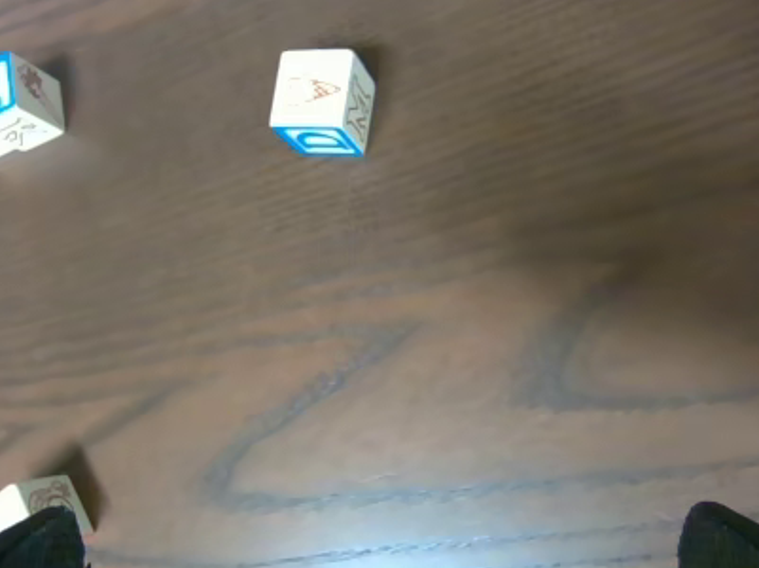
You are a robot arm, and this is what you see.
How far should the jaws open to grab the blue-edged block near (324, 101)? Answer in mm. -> About 39 mm
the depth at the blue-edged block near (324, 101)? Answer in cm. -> About 22.7 cm
